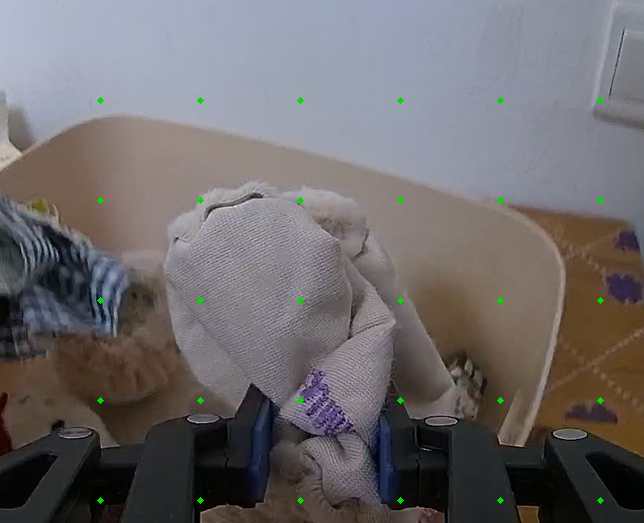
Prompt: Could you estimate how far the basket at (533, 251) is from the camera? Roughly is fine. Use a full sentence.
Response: Seen from the camera, the basket at (533, 251) lies at a depth of 248 mm.

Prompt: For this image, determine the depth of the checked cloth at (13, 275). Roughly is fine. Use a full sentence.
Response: Measured from the camera, the checked cloth at (13, 275) is 188 mm away.

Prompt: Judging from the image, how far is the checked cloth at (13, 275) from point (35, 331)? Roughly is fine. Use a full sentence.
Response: Going straight from the checked cloth at (13, 275) to point (35, 331) covers 22 mm.

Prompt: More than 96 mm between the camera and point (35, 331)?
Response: yes

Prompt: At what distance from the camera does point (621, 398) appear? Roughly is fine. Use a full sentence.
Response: Along the camera's viewing axis, point (621, 398) is 311 mm out.

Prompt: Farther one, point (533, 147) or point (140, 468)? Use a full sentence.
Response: In terms of distance to the camera, between point (533, 147) and point (140, 468) the larger belongs to point (533, 147).

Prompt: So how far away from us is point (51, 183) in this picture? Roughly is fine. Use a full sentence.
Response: The z-distance from the camera to point (51, 183) is 337 mm.

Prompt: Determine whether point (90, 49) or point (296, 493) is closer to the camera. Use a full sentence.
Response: Between point (296, 493) and point (90, 49), the nearer to the camera turns out to be point (296, 493).

